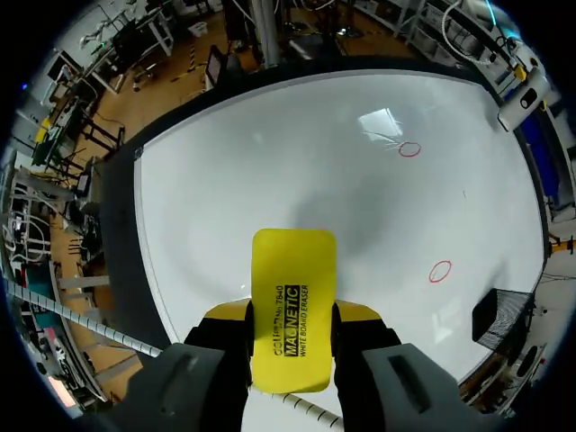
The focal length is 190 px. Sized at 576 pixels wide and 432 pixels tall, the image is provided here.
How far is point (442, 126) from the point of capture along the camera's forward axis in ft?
0.66

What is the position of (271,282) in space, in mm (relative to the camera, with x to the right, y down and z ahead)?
(-11, 31, 92)

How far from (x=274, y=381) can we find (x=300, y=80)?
32.8 centimetres

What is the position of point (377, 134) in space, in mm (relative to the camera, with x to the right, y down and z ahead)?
(106, -107, 203)

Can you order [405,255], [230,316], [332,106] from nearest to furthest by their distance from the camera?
[230,316]
[405,255]
[332,106]

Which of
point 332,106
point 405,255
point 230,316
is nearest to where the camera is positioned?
point 230,316

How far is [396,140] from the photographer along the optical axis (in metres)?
0.20

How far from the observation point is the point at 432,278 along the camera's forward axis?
0.17m

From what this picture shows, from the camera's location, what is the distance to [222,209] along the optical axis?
19.9 centimetres

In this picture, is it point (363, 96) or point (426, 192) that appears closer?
point (426, 192)

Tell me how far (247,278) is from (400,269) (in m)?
0.17

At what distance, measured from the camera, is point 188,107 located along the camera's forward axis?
230 millimetres

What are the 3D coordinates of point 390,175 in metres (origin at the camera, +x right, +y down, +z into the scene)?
(0.113, -0.052, 0.195)

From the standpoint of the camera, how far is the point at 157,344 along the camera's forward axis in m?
0.18

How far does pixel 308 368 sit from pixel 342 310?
1.60 inches

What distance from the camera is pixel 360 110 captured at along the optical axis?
209mm

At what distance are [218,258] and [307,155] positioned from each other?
15.0 cm

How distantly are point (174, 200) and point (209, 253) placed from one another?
0.09m

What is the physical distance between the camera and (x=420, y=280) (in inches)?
6.91

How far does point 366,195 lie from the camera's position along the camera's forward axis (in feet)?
0.63

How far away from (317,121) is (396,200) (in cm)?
13.3

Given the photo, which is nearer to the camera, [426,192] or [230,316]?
[230,316]
